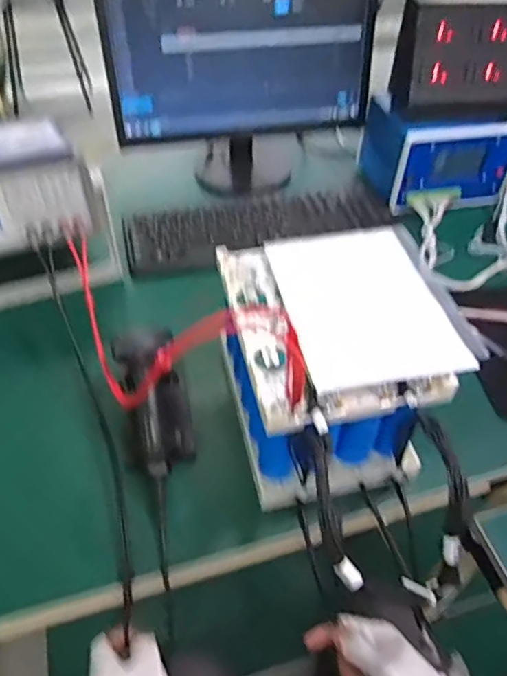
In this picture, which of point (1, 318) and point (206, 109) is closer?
point (1, 318)

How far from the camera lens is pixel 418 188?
899 millimetres

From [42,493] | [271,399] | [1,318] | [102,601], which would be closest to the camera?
[271,399]

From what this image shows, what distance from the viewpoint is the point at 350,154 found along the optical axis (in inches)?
42.65

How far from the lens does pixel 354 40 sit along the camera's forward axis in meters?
0.878

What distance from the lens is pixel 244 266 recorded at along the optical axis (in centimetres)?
60.7

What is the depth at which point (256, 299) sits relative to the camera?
0.562m

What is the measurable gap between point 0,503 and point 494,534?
685 millimetres

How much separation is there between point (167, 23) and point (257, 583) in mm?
906

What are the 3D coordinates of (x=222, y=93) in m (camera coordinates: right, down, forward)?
(-0.052, -0.410, 0.906)

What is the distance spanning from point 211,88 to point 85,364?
0.538 m

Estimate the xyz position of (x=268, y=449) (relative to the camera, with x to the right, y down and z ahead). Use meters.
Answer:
(0.016, 0.117, 0.567)

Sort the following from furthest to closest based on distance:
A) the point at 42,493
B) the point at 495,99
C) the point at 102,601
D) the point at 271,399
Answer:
the point at 495,99
the point at 42,493
the point at 102,601
the point at 271,399

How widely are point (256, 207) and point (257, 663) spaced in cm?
73.8

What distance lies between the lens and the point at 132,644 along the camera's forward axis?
1.776 ft

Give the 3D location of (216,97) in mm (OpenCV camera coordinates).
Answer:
(-63, -403, 909)

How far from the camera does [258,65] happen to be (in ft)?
2.916

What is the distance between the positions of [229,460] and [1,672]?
670 mm

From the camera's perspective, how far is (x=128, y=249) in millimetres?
827

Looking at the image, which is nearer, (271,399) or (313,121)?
(271,399)

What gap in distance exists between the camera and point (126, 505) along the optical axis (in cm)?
56.1

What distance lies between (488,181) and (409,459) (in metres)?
0.567

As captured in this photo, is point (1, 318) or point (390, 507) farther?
point (1, 318)
